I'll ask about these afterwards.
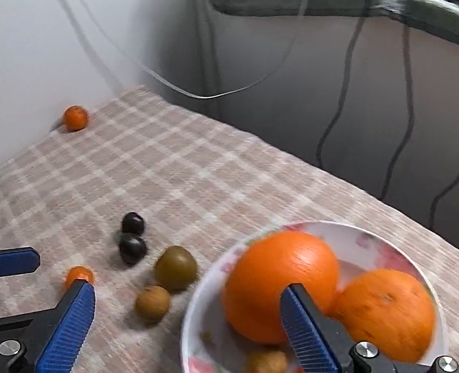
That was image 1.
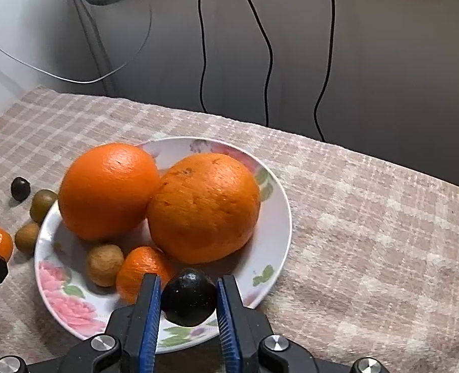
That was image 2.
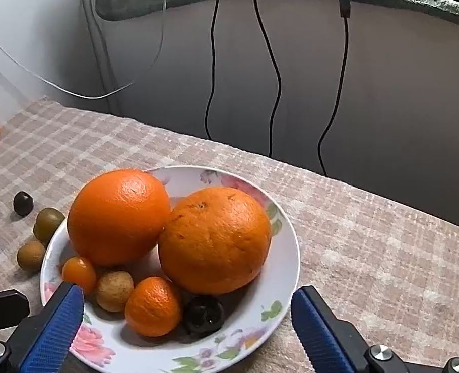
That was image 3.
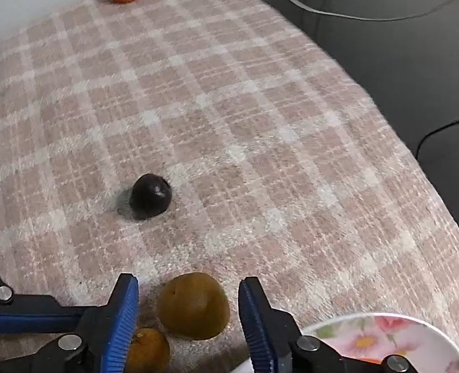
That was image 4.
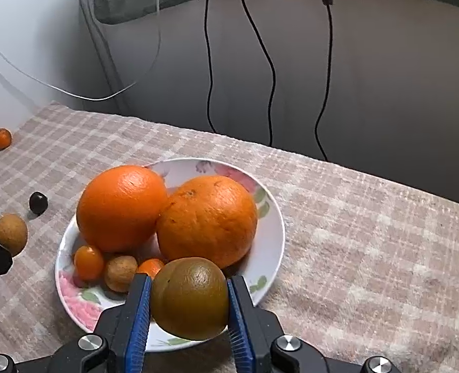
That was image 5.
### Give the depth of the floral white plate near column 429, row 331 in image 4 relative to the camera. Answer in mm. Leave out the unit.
119

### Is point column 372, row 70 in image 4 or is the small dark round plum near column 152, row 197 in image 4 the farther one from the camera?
point column 372, row 70 in image 4

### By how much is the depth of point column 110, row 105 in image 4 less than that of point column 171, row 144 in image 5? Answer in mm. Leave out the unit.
164

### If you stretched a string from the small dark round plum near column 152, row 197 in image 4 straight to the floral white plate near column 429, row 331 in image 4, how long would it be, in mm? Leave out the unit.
161

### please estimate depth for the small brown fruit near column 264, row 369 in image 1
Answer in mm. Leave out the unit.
155

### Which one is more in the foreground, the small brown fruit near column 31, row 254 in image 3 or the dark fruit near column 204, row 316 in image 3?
dark fruit

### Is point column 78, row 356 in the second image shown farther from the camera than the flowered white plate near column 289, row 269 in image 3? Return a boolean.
false

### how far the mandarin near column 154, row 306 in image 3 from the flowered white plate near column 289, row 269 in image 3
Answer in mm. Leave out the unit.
86

